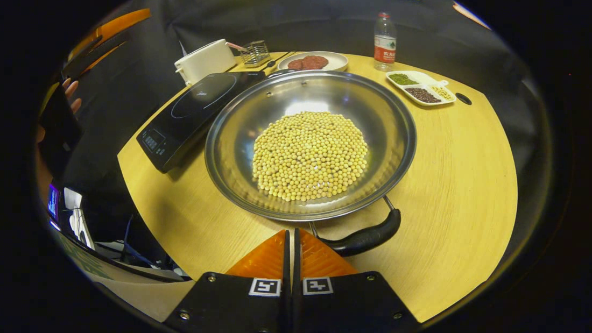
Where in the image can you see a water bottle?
[385,35]

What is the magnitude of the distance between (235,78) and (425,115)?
0.451 meters

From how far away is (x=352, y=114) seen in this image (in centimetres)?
26.3

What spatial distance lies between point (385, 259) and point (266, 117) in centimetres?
30.4

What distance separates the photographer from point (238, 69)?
53.4 centimetres

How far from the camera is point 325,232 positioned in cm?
19.2

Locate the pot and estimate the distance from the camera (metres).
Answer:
[245,141], 0.266 metres

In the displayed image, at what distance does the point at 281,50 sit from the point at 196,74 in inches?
14.54

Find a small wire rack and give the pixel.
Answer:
[255,52]

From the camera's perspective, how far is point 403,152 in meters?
0.167

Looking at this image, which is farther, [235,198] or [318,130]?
[318,130]

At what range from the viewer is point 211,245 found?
0.660 ft

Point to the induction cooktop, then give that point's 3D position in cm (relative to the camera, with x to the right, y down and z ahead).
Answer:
(185,111), at (-25.6, -14.4, 32.4)

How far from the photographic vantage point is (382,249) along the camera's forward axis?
0.162 meters

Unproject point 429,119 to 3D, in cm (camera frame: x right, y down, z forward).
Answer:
(26.4, -10.1, 25.3)

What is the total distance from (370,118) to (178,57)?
103.1 cm

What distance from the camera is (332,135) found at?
0.834ft

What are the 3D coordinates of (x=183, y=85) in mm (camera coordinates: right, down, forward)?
(-700, -572, 790)

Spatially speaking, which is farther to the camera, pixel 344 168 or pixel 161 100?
pixel 161 100

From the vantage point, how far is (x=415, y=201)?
0.603 ft

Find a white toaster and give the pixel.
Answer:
[206,61]

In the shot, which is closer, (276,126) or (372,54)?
(276,126)

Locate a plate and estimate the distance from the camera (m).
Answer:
[336, 61], 0.430 m
